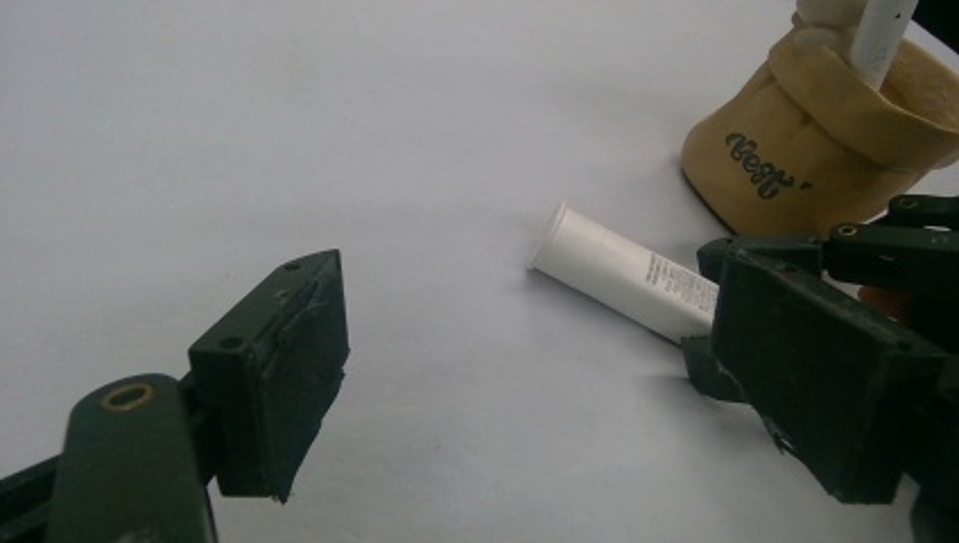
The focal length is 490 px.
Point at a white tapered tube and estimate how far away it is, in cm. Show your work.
Pixel: (611, 268)
Endpoints: (612, 308), (644, 248)
Size in the image = √((644 - 612)² + (308 - 248)²) = 68 px
True size ≈ 2.4 cm
Depth = focal length × true size / size in the image = 490 × 2.4 / 68 = 17.3 cm
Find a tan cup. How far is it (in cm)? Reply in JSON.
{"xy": [817, 145], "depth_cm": 18.2}
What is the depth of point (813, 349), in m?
0.073
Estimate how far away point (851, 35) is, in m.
0.170
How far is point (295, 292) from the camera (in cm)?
7.9
